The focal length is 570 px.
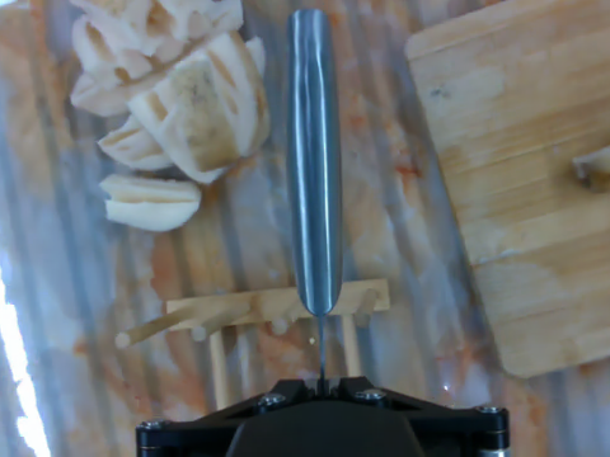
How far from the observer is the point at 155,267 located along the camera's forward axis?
430mm

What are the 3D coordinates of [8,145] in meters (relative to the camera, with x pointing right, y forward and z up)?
(-0.226, 0.449, 0.063)

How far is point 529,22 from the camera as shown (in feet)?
1.209

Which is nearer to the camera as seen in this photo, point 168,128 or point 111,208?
point 168,128

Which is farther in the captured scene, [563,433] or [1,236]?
[1,236]

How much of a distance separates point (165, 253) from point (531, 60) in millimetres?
286

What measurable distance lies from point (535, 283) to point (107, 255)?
0.306m

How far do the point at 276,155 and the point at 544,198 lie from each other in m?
0.185

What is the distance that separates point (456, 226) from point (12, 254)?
334 mm

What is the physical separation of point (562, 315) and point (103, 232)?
1.081ft

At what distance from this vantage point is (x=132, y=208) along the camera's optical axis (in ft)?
1.340

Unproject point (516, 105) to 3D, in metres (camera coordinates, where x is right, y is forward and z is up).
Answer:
(0.137, 0.370, 0.080)

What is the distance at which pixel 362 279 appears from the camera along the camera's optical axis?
0.405 m

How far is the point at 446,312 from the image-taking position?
0.395 meters

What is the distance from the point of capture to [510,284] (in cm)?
37.1

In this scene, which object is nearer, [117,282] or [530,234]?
[530,234]

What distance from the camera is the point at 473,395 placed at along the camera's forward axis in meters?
0.392

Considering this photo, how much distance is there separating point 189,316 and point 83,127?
16.4cm

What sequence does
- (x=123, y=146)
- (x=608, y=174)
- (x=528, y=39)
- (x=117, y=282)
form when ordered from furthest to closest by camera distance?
1. (x=117, y=282)
2. (x=123, y=146)
3. (x=528, y=39)
4. (x=608, y=174)

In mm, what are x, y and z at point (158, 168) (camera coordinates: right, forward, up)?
(-103, 411, 43)

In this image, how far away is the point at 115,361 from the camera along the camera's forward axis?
0.436 m

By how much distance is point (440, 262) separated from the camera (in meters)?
0.396

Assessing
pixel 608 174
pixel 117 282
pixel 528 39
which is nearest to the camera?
pixel 608 174
